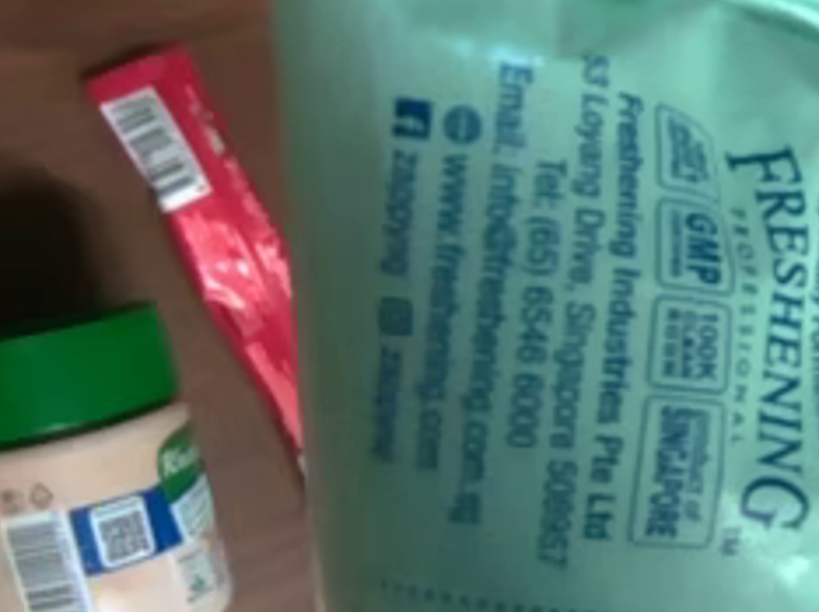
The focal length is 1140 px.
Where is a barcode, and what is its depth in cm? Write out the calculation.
Location: (141, 117)
Endpoints: (125, 95), (192, 202)
Apparent size = √((192 − 125)² + (202 − 95)²) = 126 px
Actual size ≈ 3.3 cm
Distance = focal length × actual size / apparent size = 1140 × 3.3 / 126 = 29.9 cm
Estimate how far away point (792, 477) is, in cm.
6.5
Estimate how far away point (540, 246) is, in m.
0.064
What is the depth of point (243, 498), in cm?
35.5
